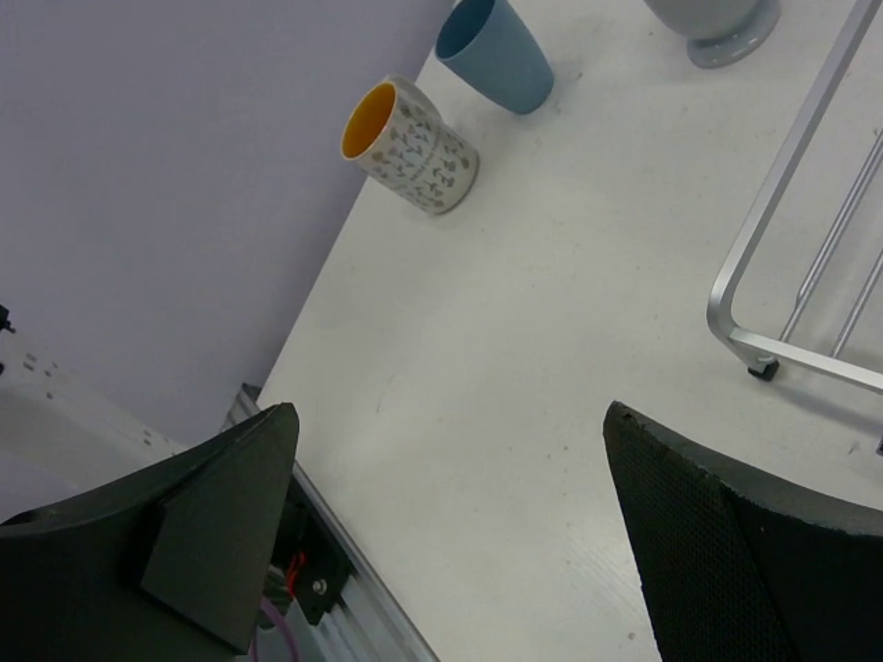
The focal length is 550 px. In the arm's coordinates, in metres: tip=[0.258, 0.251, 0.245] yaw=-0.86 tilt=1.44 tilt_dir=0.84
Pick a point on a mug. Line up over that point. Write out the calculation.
Mug: pixel (396, 138)
Going straight down, the gripper lands at: (746, 522)
Offset right in the picture ≈ -0.181 m
Offset up in the picture ≈ 0.350 m
Picture right, in the arm's axes = (cos(yaw), sin(yaw)) = (cos(-0.86), sin(-0.86)) = (0.652, -0.758)
Picture up, in the arm's axes = (-sin(yaw), cos(yaw)) = (0.758, 0.652)
Move = offset right × picture right + offset up × picture up = -0.181 × (0.652, -0.758) + 0.350 × (0.758, 0.652) = (0.147, 0.365) m
Goal = tip + move = (0.258, 0.251) + (0.147, 0.365) = (0.405, 0.616) m
Distance to move = √(0.147² + 0.365²) = 0.393 m
Lined up before moving (within 0.02 m)? 0.393 ≥ 0.02, so no
